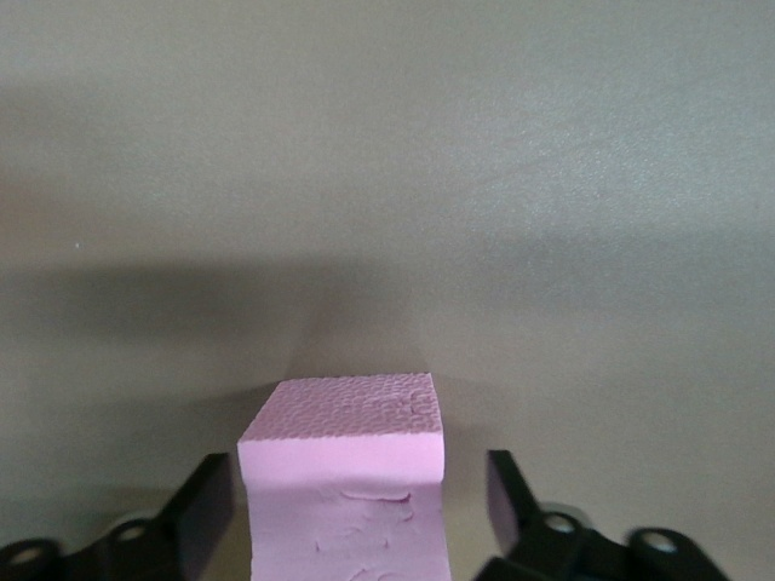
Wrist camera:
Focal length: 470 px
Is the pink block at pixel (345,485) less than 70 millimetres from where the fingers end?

Yes.

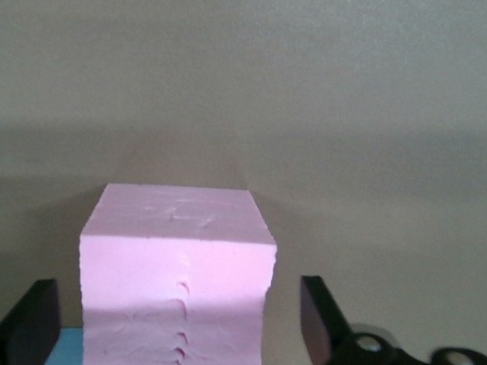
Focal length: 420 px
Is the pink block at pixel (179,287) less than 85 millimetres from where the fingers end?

Yes.

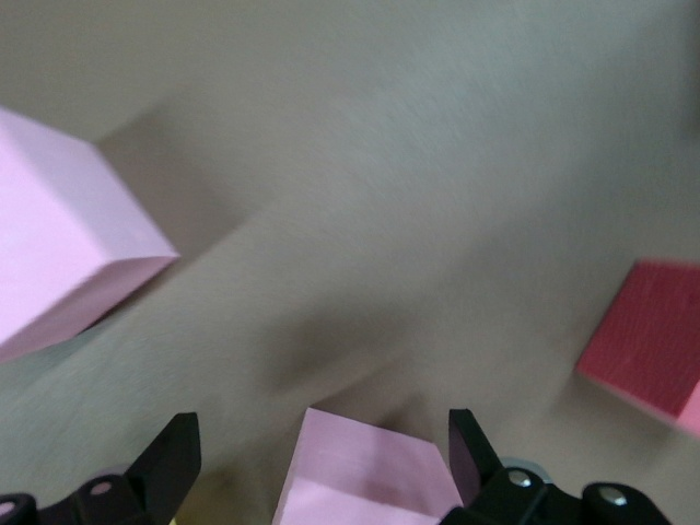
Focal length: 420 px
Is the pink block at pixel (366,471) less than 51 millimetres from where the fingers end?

Yes.

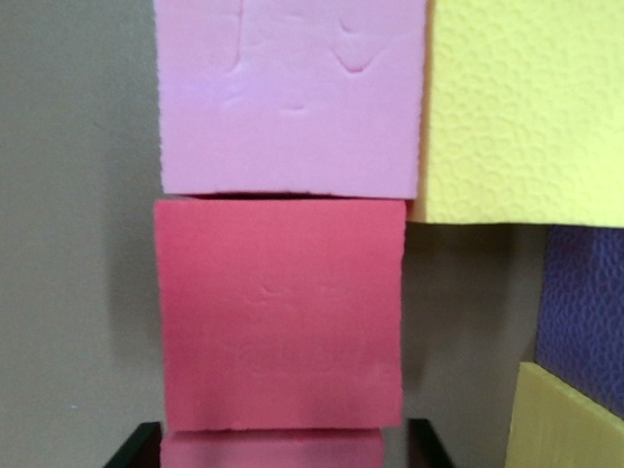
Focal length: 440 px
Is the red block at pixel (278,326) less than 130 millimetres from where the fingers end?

Yes.

